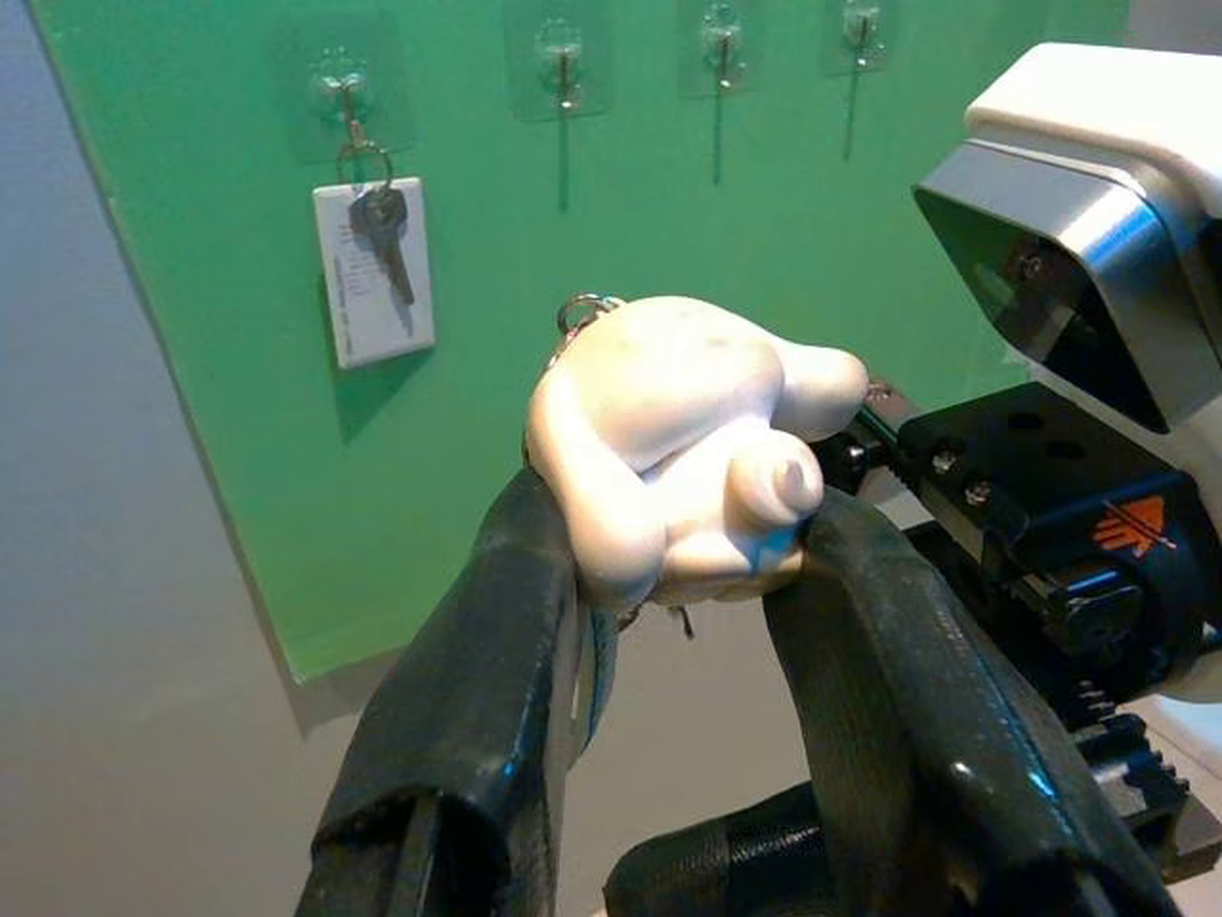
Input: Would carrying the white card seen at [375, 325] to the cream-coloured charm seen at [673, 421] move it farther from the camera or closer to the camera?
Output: Closer.
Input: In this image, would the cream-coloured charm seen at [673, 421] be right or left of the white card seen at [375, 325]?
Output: Right.
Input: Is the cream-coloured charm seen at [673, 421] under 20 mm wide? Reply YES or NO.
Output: NO.
